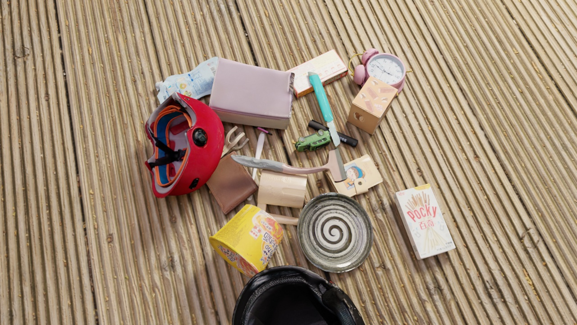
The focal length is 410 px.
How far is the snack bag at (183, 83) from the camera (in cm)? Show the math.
Edges: (156, 96), (216, 70)
Real size ≈ 16.9 cm
Size in pixels = √((216 - 156)² + (96 - 70)²) = 65 px
Distance = focal length · real size / size in pixels = 410 · 16.9 / 65 = 106.6 cm
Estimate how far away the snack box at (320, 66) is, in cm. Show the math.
Edges: (293, 90), (346, 66)
Real size ≈ 15.5 cm
Size in pixels = √((346 - 293)² + (90 - 66)²) = 58 px
Distance = focal length · real size / size in pixels = 410 · 15.5 / 58 = 109.6 cm
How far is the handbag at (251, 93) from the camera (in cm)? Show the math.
Edges: (211, 87), (292, 103)
Real size ≈ 20.2 cm
Size in pixels = √((292 - 211)² + (103 - 87)²) = 83 px
Distance = focal length · real size / size in pixels = 410 · 20.2 / 83 = 99.8 cm
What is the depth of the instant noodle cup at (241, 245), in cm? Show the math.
Edges: (226, 261), (272, 216)
Real size ≈ 13.7 cm
Size in pixels = √((272 - 226)² + (261 - 216)²) = 64 px
Distance = focal length · real size / size in pixels = 410 · 13.7 / 64 = 87.8 cm
